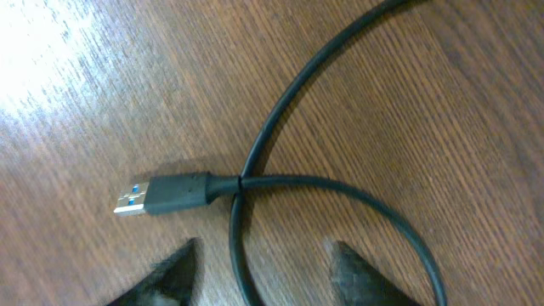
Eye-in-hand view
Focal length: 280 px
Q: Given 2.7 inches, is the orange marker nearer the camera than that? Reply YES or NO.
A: I don't see any orange marker in this image.
Q: Give me the depth of the USB plug. In inches, please. Roughly is fine.
A: 4 inches
Q: How far is the spot at (388, 49) located from the spot at (269, 93), in inches? Roughly is fine.
A: 2 inches
